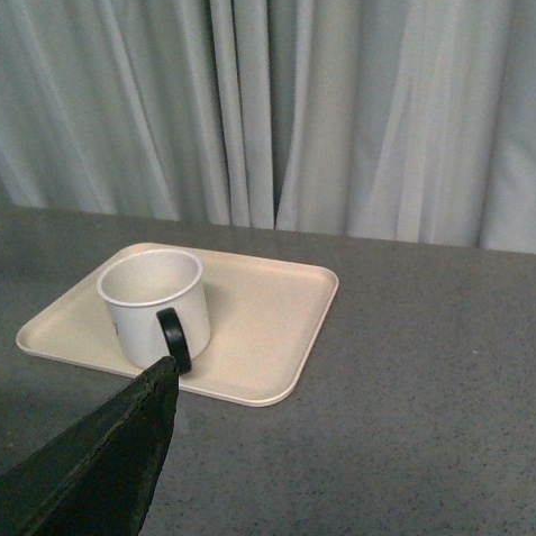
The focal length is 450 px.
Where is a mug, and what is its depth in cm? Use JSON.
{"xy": [151, 289], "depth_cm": 46.2}
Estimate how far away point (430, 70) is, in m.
0.501
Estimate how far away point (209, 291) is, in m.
0.548
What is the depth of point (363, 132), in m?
0.566
